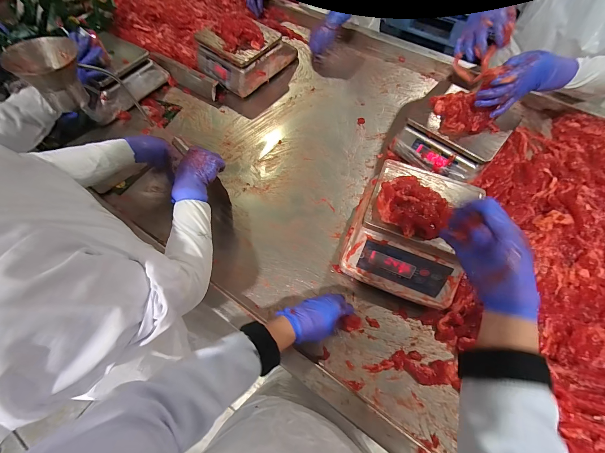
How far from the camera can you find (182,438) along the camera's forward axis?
0.310 meters

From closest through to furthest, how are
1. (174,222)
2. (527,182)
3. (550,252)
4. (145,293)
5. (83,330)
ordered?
1. (83,330)
2. (145,293)
3. (174,222)
4. (550,252)
5. (527,182)

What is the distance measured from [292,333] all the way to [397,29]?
7.299ft

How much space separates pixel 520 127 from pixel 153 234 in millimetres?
1024

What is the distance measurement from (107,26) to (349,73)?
2.684 feet

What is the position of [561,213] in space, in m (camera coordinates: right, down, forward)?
(0.562, -0.028, 0.589)

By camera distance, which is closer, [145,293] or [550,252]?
[145,293]

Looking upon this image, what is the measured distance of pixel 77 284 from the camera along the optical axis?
287mm

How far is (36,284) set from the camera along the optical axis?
0.844ft

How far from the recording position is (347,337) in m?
0.547

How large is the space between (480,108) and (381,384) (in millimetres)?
630

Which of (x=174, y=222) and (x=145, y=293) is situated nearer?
(x=145, y=293)

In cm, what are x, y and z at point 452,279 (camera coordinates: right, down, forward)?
(28.0, 9.9, 50.8)

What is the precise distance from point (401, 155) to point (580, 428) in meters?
0.630

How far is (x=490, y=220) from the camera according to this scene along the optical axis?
1.130 feet

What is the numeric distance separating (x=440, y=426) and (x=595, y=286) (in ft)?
1.261

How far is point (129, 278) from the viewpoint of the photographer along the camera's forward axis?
338 mm

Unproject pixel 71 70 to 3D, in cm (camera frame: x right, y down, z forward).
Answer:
(-48.9, -33.0, 57.6)

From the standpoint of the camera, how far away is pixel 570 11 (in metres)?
0.673

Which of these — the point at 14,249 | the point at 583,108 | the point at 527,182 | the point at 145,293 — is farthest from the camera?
the point at 583,108

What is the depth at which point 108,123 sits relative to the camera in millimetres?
815

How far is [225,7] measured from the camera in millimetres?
1014

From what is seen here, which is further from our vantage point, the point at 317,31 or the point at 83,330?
the point at 317,31
